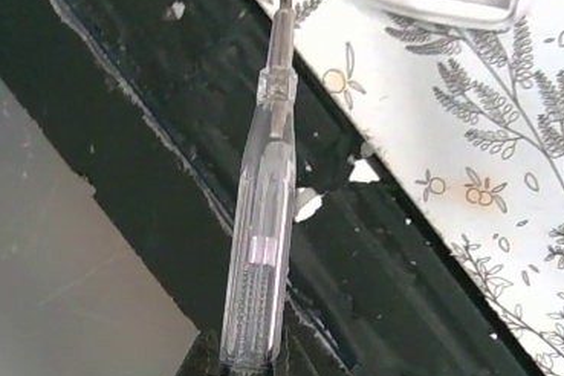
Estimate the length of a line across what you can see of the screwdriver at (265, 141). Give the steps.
Physical size ≈ 1.1 cm
Edge pixels: (247, 140), (296, 145)
Apparent size = √((296 − 247)² + (145 − 140)²) = 49 px
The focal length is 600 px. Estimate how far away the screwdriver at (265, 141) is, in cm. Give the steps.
Depth = focal length × physical size ÷ apparent size = 600 × 1.1 ÷ 49 = 13.5 cm
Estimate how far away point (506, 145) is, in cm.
19.6
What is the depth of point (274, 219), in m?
0.13
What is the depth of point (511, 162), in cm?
19.7
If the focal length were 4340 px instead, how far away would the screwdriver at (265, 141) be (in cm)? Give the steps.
Depth = focal length × physical size ÷ apparent size = 4340 × 1.1 ÷ 49 = 97.4 cm
